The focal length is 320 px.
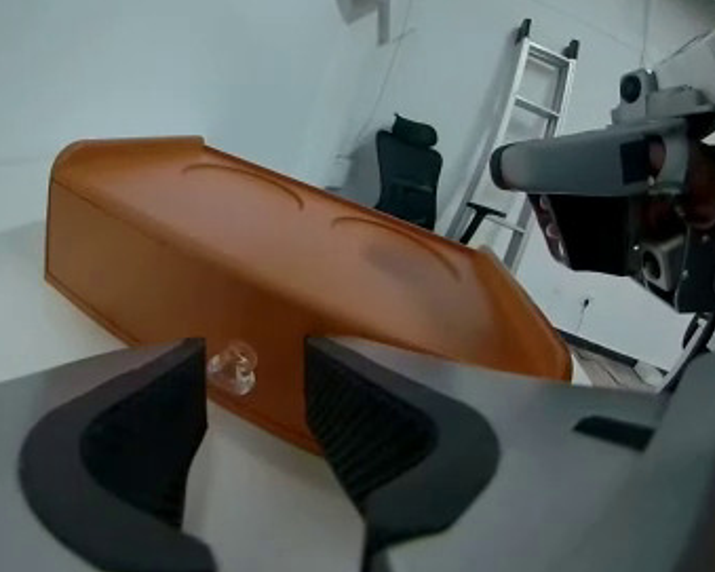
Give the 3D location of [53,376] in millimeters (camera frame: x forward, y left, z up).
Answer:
(63, 76, -31)

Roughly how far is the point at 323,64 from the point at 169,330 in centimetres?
130.9

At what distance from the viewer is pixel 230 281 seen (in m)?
0.111

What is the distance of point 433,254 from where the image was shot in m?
0.214

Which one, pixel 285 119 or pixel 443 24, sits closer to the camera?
pixel 285 119

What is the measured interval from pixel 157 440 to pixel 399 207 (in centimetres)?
172.7

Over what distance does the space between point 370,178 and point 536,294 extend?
1.471 meters

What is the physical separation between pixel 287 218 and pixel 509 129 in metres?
2.294

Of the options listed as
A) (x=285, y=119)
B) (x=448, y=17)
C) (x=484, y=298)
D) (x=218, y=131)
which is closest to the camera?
(x=484, y=298)

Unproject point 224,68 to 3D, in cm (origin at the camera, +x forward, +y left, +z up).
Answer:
(45.8, 23.2, 39.7)

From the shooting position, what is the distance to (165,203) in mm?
122

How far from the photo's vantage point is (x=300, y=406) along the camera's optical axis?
0.427 ft

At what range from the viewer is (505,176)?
16.1 cm

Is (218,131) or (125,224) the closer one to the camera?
(125,224)

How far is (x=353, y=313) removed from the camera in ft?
0.419

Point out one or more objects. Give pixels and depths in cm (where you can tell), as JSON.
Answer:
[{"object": "small clear knob", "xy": [237, 372]}, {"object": "ladder", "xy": [534, 121], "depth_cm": 192.7}]

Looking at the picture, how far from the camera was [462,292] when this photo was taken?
18.0cm

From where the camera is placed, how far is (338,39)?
3.687 feet
